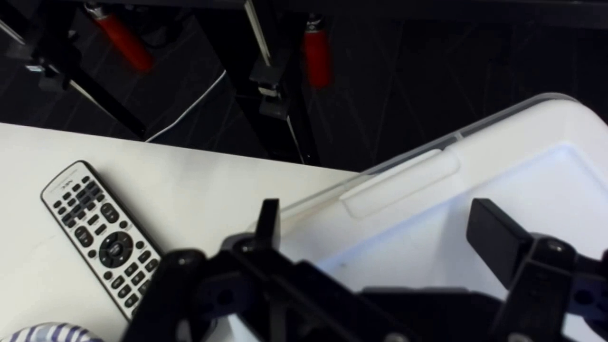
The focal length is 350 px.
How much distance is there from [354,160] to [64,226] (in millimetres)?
785

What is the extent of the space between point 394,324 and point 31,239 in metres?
0.358

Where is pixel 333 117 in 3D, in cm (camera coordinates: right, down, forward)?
(8.1, -16.8, 106.2)

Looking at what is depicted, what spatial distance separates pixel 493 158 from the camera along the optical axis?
0.551 feet

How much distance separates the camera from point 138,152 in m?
0.332

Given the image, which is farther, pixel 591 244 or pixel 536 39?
pixel 536 39

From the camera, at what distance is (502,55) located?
1052mm

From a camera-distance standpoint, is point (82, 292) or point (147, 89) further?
point (147, 89)

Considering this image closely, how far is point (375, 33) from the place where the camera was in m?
1.151

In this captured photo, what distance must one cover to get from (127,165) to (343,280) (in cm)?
25.1

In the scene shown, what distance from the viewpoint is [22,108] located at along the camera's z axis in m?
1.315

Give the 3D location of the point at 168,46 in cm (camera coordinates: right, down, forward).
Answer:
(-51.8, -47.2, 130.7)

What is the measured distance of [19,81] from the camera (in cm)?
136.6

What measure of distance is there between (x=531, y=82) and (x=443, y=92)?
0.245 metres

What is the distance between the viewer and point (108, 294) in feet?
0.895

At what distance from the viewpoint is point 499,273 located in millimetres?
133

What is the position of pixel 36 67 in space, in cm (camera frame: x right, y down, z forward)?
(-21.5, -8.4, 27.8)

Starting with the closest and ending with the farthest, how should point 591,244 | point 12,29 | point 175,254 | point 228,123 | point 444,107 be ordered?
point 175,254
point 591,244
point 12,29
point 444,107
point 228,123

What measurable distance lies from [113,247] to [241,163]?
0.124 m

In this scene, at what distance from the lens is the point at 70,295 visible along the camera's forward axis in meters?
0.290

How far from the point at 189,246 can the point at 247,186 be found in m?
0.069

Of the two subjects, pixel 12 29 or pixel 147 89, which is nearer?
pixel 12 29

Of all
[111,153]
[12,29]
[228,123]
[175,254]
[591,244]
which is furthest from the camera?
[228,123]
